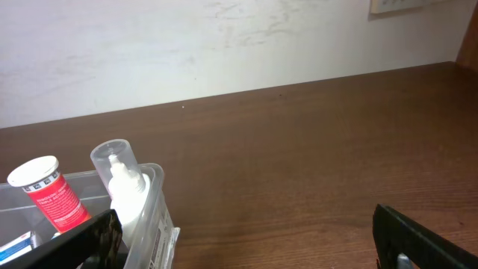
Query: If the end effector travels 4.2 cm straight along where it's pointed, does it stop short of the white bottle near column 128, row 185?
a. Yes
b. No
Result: a. Yes
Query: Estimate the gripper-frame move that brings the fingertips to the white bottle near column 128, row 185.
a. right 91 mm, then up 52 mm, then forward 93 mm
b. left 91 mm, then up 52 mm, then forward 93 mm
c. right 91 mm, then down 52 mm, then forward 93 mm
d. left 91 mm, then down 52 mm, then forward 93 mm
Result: d. left 91 mm, then down 52 mm, then forward 93 mm
